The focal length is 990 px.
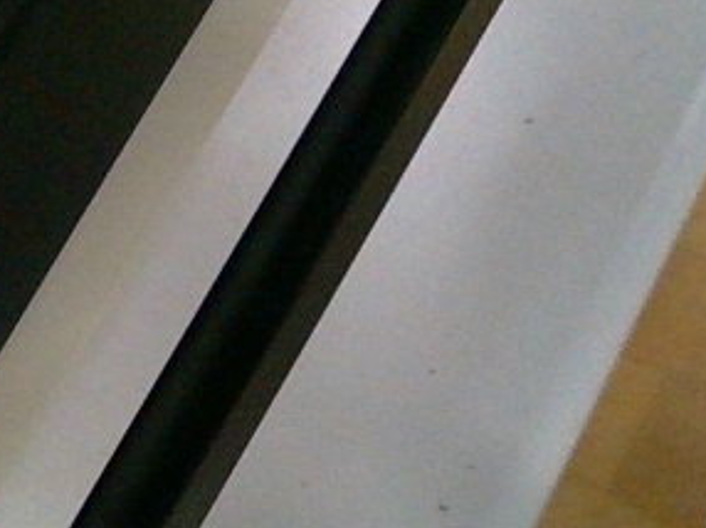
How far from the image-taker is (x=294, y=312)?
0.307 feet

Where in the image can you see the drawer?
[613, 228]

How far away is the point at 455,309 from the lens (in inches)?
10.76

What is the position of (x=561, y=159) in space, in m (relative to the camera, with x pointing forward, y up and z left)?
(0.281, 0.029, -0.057)

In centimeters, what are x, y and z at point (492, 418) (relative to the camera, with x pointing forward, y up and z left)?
(26.5, -4.1, -3.6)

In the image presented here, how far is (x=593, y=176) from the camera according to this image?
279 millimetres

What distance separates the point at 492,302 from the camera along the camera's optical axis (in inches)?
10.75

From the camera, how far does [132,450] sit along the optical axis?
0.089m

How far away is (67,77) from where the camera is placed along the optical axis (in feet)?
0.281

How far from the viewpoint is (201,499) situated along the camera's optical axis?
0.310 ft

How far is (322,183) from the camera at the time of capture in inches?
3.65

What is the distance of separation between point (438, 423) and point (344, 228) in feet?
0.583
